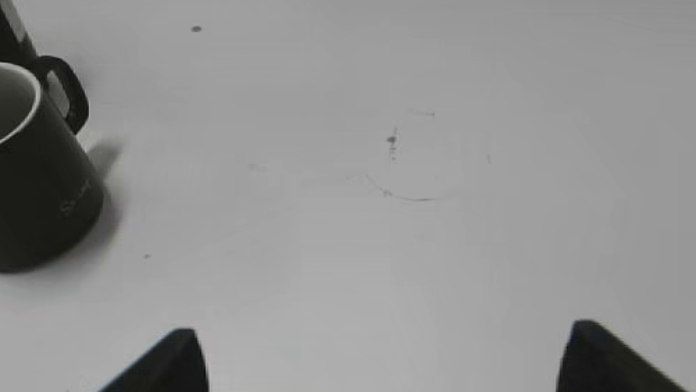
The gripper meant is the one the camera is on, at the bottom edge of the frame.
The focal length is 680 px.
Is the separation between the mug and the tool tip below 10cm?
A. Yes
B. No

B

